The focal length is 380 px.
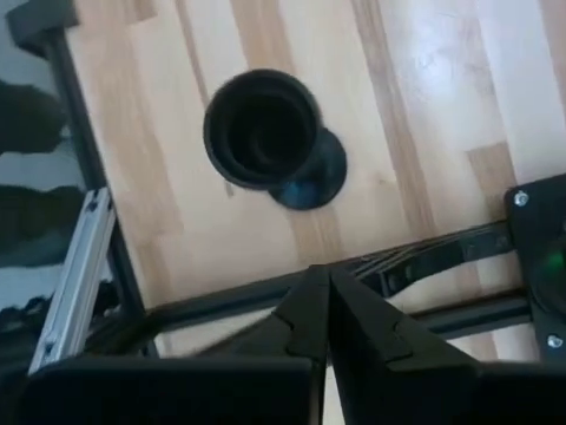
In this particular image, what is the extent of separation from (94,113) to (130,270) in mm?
131

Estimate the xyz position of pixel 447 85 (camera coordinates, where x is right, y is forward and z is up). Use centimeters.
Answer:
(12.3, 28.1, 9.5)

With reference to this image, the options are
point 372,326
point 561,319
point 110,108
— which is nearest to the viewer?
point 372,326

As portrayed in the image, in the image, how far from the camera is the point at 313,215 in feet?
0.991

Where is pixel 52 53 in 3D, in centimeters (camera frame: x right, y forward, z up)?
(-18.7, 31.2, 12.9)

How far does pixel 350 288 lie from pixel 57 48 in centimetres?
33.5

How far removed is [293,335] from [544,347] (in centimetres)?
28.6

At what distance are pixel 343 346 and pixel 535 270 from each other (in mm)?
245

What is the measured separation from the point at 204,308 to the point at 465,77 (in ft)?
0.872

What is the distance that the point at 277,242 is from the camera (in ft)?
1.008

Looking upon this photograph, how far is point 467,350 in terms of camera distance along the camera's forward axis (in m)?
0.290

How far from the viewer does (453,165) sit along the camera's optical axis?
0.285 metres

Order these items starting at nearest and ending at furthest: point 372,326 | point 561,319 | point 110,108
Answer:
point 372,326, point 561,319, point 110,108

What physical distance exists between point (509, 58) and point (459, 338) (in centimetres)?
21.2

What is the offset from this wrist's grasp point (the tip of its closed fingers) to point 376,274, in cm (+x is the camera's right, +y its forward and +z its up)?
(4.6, 13.2, -2.0)

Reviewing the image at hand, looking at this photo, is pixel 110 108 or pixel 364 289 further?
pixel 110 108

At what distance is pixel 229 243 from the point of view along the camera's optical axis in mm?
311

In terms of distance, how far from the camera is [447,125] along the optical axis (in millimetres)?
283

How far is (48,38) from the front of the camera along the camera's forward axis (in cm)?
31.0

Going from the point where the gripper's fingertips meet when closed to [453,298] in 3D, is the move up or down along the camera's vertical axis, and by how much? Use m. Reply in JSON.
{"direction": "down", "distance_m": 0.047}

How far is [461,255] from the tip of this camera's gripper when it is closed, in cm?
19.5

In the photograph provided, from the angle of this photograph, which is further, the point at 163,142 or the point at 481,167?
the point at 163,142

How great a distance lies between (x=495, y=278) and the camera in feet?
0.936

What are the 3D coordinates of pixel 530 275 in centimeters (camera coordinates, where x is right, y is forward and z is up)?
(17.3, 26.2, -4.4)

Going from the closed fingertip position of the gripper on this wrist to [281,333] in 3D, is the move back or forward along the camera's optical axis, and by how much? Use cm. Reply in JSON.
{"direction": "back", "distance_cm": 4.4}

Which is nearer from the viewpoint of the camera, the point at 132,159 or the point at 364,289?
the point at 364,289

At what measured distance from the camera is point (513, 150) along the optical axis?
0.280 m
